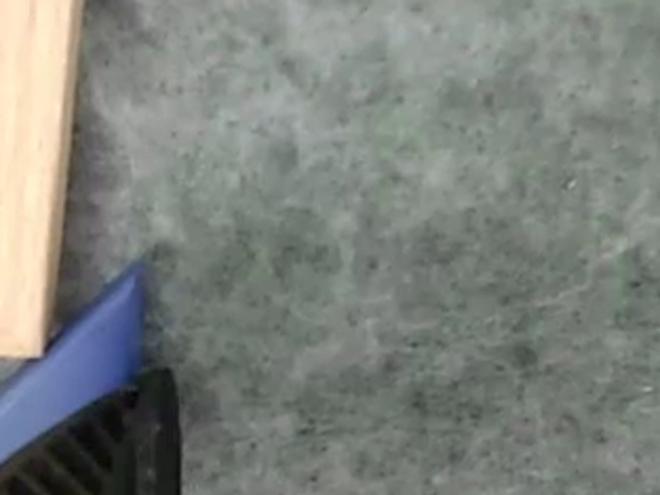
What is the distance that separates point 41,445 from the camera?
4.04 inches

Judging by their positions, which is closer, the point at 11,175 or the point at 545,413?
the point at 11,175

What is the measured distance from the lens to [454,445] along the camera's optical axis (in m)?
0.136

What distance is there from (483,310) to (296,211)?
2.9 centimetres

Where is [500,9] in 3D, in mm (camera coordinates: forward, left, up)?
(122, -21, 29)

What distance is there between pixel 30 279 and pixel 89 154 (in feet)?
0.058

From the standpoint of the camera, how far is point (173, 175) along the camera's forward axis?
12.2 cm

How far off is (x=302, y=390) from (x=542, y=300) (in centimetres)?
3.4

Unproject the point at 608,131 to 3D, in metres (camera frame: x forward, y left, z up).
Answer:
(0.127, -0.035, 0.015)

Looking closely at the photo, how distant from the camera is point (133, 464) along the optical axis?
0.109 meters

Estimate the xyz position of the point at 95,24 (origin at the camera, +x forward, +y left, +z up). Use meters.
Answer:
(0.116, 0.029, 0.028)

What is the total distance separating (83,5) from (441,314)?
0.062 metres

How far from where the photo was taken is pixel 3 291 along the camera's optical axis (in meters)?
0.114

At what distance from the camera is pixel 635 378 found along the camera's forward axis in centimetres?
13.7

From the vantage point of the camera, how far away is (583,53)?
0.408ft

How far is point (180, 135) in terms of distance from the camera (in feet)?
0.396

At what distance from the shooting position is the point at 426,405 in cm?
13.4

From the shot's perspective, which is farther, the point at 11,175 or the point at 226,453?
the point at 226,453

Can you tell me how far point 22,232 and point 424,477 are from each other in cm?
6.5

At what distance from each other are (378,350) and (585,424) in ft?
0.101
